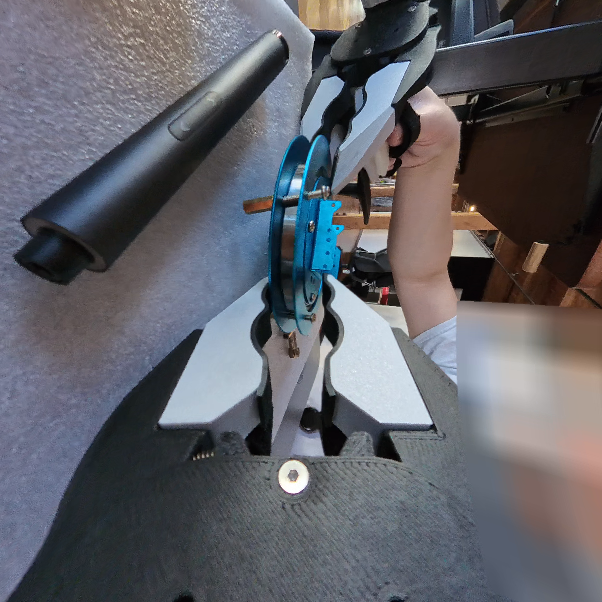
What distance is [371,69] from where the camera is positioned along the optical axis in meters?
0.192

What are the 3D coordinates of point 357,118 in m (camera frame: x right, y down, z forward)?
(0.038, -0.123, 0.170)

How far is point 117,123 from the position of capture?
7.2 cm

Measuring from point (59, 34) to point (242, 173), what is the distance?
0.261 ft

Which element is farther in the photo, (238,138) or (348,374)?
(238,138)

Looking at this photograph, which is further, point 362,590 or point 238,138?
point 238,138

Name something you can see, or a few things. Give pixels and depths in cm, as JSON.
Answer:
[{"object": "blue disc assembly", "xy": [289, 228], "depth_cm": 10.9}, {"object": "white foam sheet", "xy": [97, 326], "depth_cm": 7.2}, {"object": "blue bracket", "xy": [326, 237], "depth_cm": 12.2}]

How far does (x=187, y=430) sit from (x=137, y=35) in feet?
0.377

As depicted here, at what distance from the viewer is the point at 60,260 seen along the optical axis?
0.052 m

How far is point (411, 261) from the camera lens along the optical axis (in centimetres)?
37.7

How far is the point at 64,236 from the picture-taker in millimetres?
53

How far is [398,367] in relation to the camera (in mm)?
79

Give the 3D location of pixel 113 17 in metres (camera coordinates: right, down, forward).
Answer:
(-0.052, -0.078, 0.069)

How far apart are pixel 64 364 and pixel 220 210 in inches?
3.30

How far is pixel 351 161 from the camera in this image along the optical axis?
0.165m

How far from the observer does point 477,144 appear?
1.185 m

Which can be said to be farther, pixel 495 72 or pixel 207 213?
pixel 495 72

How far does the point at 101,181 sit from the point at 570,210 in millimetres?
781
